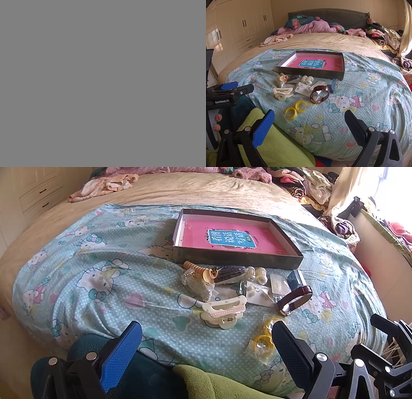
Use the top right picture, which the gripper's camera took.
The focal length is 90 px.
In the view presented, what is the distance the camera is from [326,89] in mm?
230

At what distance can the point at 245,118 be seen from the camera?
0.21 meters

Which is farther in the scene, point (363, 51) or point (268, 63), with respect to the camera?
point (363, 51)

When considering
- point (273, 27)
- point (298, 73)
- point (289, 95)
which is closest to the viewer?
point (289, 95)

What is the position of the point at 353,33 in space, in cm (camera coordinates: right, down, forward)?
(79.0, -90.2, 121.9)

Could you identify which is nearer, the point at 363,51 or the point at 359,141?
the point at 359,141

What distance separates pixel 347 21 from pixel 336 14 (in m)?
0.31

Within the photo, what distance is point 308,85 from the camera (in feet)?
1.03

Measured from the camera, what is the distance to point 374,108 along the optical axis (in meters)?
0.21

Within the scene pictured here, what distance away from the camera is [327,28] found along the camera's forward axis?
136.2 cm

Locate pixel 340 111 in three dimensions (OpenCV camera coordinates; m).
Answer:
(0.094, 0.084, 0.233)

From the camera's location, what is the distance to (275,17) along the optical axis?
7.163ft

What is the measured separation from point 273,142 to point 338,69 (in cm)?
38.2

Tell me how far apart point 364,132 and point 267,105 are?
11.90 inches

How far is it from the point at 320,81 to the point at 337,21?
2.03 meters

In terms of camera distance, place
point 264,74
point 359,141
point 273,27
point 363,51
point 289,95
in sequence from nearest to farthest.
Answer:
point 359,141
point 289,95
point 264,74
point 363,51
point 273,27

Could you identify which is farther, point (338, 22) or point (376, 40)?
point (338, 22)

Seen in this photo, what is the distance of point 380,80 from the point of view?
1.014 ft

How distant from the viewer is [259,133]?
67mm

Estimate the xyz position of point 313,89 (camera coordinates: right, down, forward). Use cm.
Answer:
(1.5, 1.8, 24.9)

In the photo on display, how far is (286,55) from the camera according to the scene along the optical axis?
22.73 inches

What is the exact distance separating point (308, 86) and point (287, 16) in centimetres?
286.8

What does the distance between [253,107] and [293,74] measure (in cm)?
22.2
